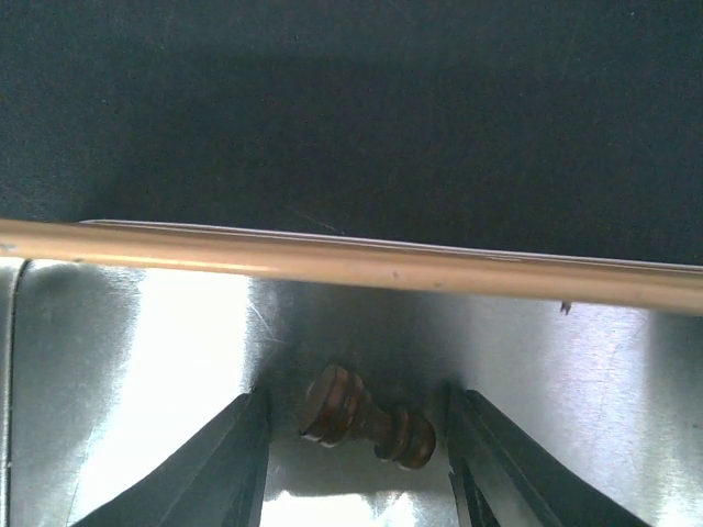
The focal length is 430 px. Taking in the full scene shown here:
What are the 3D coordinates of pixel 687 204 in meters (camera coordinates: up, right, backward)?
(0.014, 0.078, -0.097)

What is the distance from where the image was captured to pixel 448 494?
0.328 feet

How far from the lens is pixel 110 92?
96mm

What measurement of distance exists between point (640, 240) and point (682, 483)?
0.188 feet

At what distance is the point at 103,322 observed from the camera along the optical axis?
3.81 inches

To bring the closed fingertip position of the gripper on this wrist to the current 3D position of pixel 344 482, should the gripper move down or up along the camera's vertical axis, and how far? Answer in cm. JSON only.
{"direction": "down", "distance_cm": 1.7}

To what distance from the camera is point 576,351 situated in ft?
0.317

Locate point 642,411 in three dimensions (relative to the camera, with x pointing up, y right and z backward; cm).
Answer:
(-3.4, 6.8, -9.8)

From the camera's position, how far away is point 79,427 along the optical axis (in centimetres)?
9.9

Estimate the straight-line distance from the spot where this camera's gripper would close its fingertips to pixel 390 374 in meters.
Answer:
0.011

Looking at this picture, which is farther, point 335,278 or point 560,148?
point 560,148

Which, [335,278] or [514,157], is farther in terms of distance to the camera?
[514,157]

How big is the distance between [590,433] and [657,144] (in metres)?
0.068

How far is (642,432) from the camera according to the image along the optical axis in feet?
0.322

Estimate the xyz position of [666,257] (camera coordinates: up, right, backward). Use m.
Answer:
(0.002, 0.074, -0.098)

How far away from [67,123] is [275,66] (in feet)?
0.161

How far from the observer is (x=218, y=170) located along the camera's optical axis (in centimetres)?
9.7

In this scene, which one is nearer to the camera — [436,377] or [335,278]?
[335,278]

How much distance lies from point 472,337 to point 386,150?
0.046 meters

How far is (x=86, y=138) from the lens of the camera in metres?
0.097

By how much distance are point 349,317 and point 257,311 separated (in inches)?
0.82

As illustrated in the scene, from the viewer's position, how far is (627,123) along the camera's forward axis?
96 mm

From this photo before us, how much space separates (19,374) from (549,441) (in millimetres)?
123

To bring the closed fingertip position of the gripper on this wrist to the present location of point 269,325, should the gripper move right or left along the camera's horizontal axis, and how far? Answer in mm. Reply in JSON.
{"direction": "left", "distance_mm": 20}

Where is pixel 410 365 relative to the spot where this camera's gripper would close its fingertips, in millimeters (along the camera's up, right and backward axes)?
(11, 12, -2)
